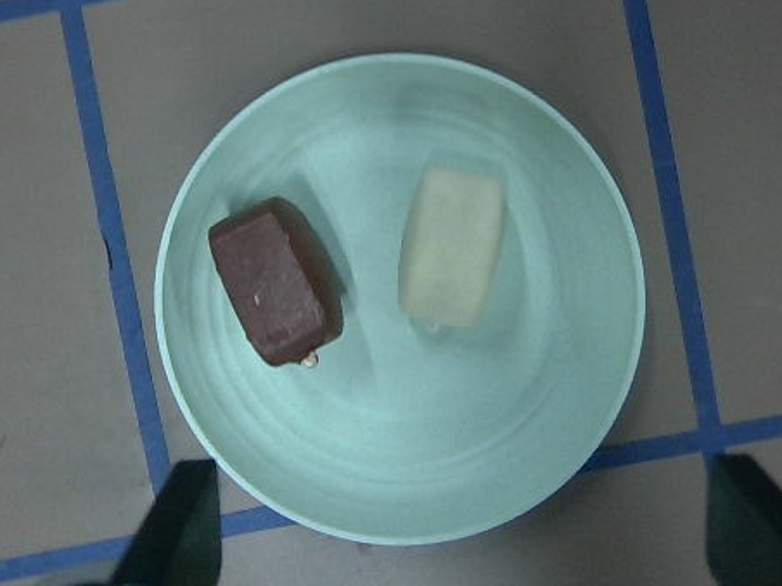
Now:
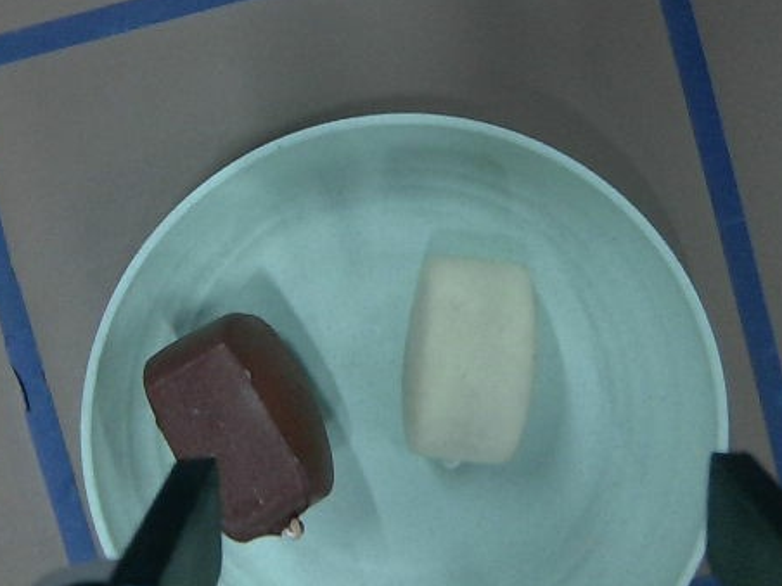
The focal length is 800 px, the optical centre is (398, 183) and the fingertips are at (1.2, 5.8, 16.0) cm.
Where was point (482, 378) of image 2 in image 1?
[457, 252]
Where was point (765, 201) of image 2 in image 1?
[692, 149]
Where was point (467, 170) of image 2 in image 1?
[462, 105]
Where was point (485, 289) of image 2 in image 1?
[466, 189]
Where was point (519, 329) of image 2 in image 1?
[489, 219]
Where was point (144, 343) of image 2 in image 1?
[206, 218]
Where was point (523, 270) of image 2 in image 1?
[498, 184]
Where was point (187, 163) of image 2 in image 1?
[248, 86]
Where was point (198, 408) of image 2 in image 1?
[248, 260]
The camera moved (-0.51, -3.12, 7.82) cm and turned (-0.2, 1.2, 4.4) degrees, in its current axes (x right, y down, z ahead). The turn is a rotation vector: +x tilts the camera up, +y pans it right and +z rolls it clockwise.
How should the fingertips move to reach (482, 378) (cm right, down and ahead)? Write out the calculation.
Same point in image 1: (457, 252)
Lens distortion: small
Without the rotation = (457, 252) rotated by (0.2, -1.2, -4.4) degrees = (445, 245)
Parallax in y = 245 - 378 = -133 px
Pixels from centre = 245 - 183 = 62 px
Depth = (focal length * move down - pixels from centre * move ahead) / parallax = (800 * (-3.12) - 62 * 7.82) / (-133) = (-2496 - 484.84) / (-133) = -2980.84 / (-133) = 22.4 cm
Right of the camera = (x - centre x) * depth / focal length = (482 - 398) * 22.4 / 800 = 2.4 cm
Down from the camera = (y - centre y) * depth / focal length = (378 - 183) * 22.4 / 800 = 5.5 cm
From the fingertips = (right, down, depth) - fingertips = (2.4, 5.5, 22.4) - (1.2, 5.8, 16.0) = (1.2, -0.3, 6.4) cm
If I closed now, would that point be between the fingertips? no
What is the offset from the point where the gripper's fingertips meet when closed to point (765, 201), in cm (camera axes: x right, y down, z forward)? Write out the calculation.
Same point in image 1: (692, 149)
Lens distortion: small
Without the rotation = (692, 149) rotated by (0.2, -1.2, -4.4) degrees = (670, 125)
Parallax in x = 670 - 765 = -95 px
Pixels from centre = 670 - 398 = 272 px
Depth = (focal length * move right - pixels from centre * move ahead) / parallax = (800 * (-0.51) - 272 * 7.82) / (-95) = (-408 - 2127.04) / (-95) = -2535.04 / (-95) = 26.7 cm
Right of the camera = (x - centre x) * depth / focal length = (765 - 398) * 26.7 / 800 = 12.2 cm
Down from the camera = (y - centre y) * depth / focal length = (201 - 183) * 26.7 / 800 = 0.6 cm
From the fingertips = (right, down, depth) - fingertips = (12.2, 0.6, 26.7) - (1.2, 5.8, 16.0) = (11.0, -5.2, 10.7) cm
If I closed now, would that point be between the fingertips? no
